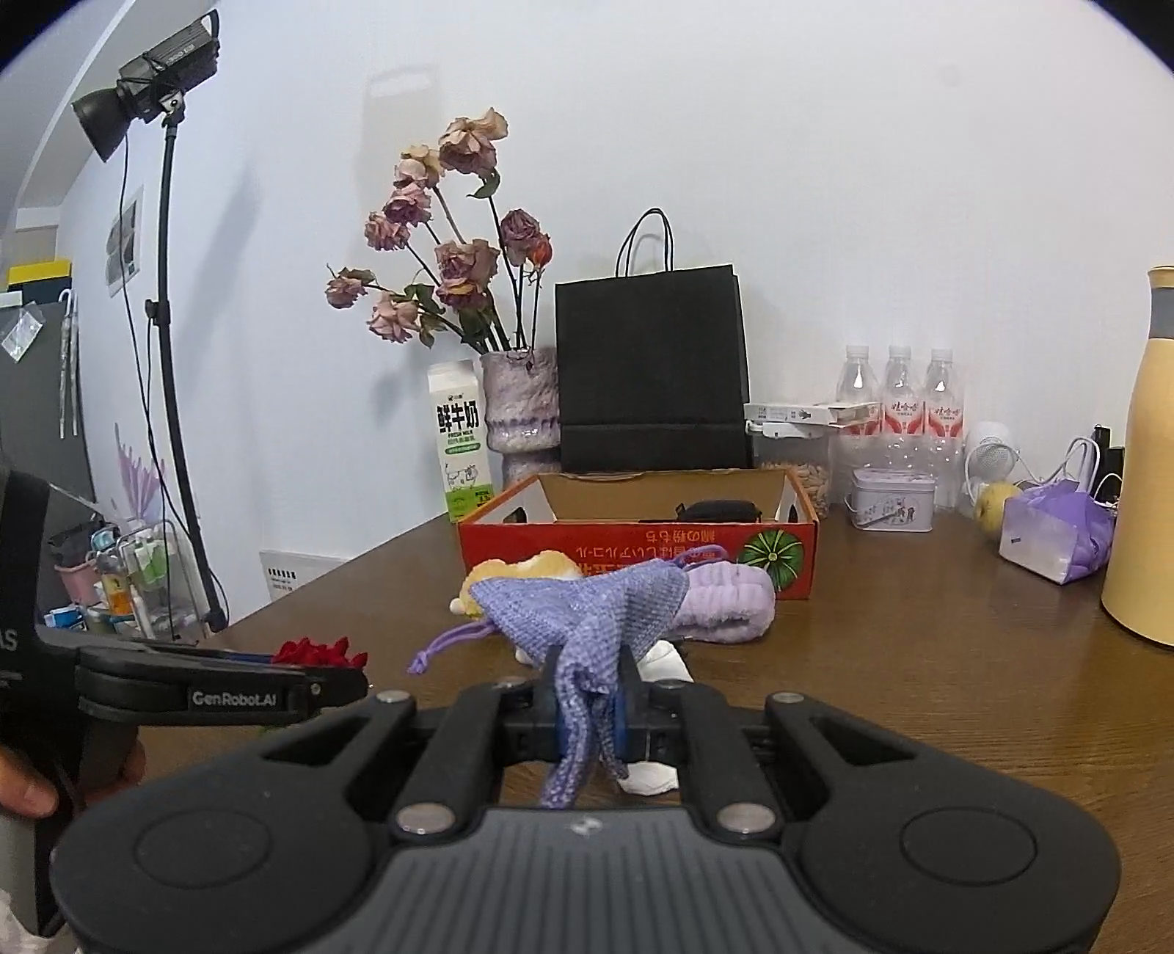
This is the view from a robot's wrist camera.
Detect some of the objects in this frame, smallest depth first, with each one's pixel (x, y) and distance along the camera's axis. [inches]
1. yellow plush toy: [549, 563]; 17.0 in
2. small white tin box: [888, 500]; 23.0 in
3. clear plastic bottle: [943, 392]; 23.7 in
4. clear plastic bottle: [902, 419]; 24.5 in
5. clear plastic bottle: [856, 447]; 26.0 in
6. black paper bag: [653, 372]; 26.7 in
7. red cardboard box: [594, 520]; 28.1 in
8. flower vase: [520, 387]; 29.1 in
9. milk carton: [458, 415]; 29.7 in

